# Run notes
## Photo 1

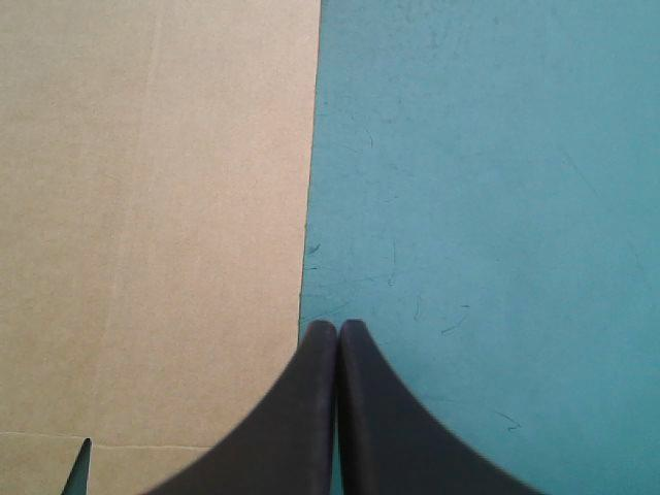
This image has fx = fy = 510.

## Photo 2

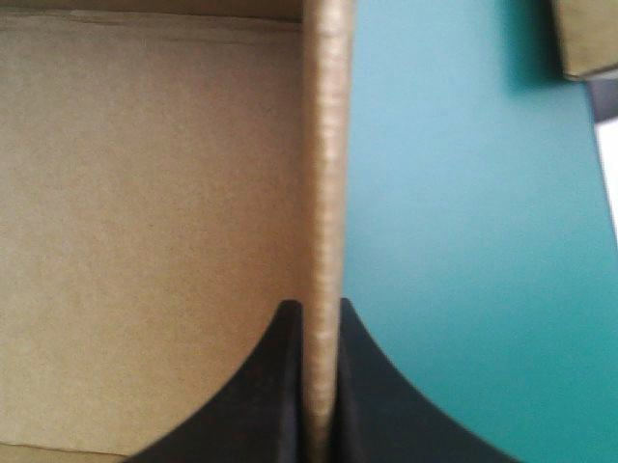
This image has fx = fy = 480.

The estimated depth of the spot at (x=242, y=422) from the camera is 69 mm.
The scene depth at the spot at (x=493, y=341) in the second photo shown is 259 mm.
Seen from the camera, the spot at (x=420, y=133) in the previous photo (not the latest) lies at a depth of 303 mm.
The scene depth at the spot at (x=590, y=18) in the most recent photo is 218 mm.
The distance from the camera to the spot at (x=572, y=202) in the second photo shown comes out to 258 mm.
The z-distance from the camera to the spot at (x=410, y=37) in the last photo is 245 mm.
